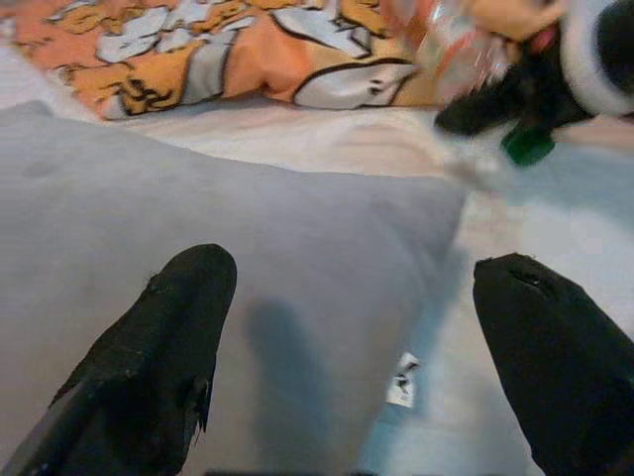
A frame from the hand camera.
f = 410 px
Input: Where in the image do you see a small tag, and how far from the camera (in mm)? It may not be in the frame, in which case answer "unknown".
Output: (401,379), 192 millimetres
